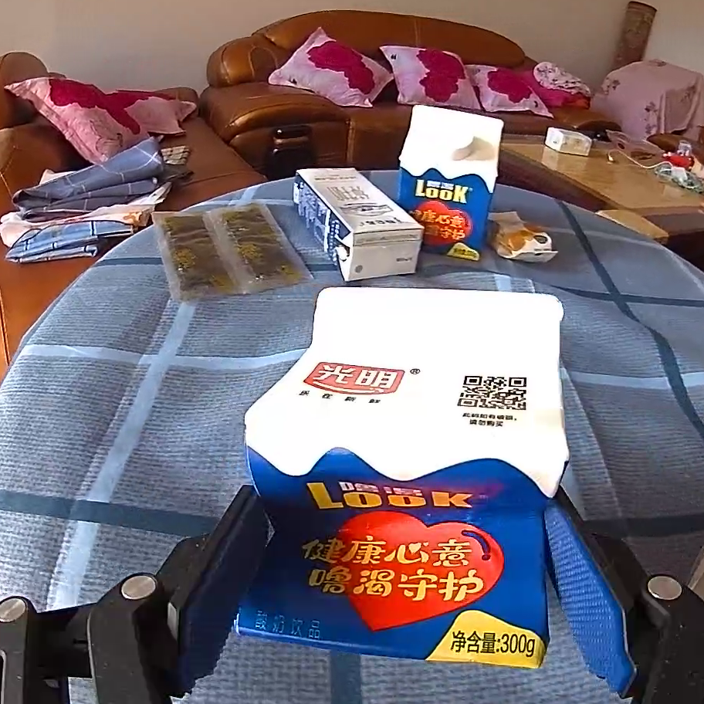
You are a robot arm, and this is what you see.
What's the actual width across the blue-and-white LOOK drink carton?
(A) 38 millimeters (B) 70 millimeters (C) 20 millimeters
B
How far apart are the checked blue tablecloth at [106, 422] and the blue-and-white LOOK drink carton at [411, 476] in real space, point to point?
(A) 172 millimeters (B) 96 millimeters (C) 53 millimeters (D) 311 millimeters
A
